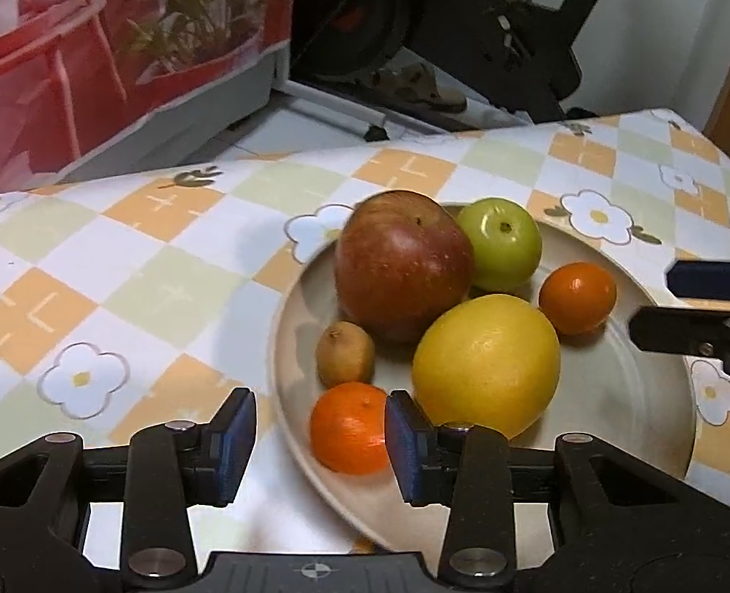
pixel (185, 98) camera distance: 945 millimeters
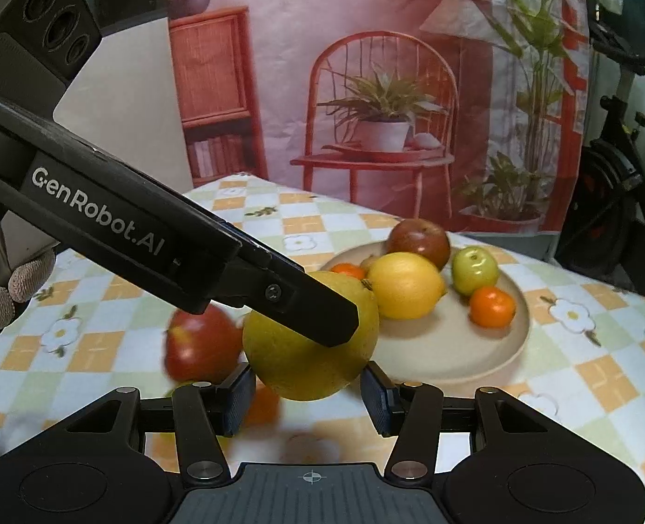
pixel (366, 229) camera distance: 458 millimeters
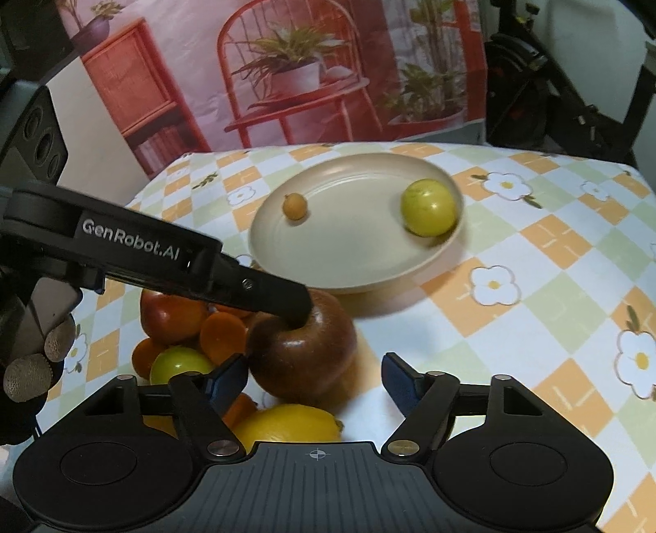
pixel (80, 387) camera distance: 249 millimeters
